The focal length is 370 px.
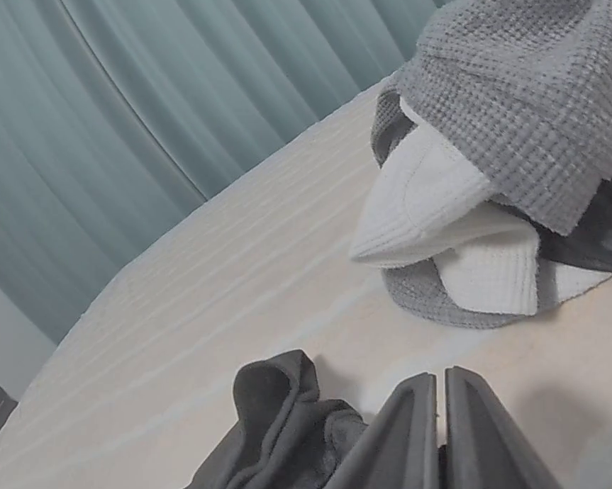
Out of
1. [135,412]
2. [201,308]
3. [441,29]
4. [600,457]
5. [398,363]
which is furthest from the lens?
[201,308]

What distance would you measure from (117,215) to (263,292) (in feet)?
5.330

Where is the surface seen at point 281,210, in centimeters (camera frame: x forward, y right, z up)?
(51.2, -3.4, 4.5)

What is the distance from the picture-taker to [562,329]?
4.48 inches

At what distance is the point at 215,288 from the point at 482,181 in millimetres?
390

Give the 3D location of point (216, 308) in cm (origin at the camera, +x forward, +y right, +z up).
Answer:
(39.0, -9.2, -6.5)

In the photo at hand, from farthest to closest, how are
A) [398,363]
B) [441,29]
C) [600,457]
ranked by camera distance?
[398,363] > [441,29] > [600,457]

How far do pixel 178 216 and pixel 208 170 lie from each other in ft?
0.887

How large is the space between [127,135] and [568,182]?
170.9 cm

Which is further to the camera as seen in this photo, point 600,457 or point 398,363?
point 398,363

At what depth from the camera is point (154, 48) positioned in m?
1.317

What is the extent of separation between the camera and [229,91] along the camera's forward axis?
134.9 cm

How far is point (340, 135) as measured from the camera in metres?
0.669

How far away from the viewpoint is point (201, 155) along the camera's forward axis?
1.498 metres

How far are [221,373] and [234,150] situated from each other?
1288mm

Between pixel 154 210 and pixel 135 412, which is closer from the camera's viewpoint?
pixel 135 412

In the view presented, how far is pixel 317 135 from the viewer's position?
85.4 cm

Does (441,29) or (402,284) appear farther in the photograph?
(402,284)

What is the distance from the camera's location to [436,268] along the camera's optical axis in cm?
16.2

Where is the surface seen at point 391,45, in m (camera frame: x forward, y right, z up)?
(1.179, 0.274, 0.716)

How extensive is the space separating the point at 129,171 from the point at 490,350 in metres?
1.721

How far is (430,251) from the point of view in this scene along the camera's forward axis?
0.459 feet

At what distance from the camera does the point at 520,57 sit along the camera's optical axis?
8.2cm
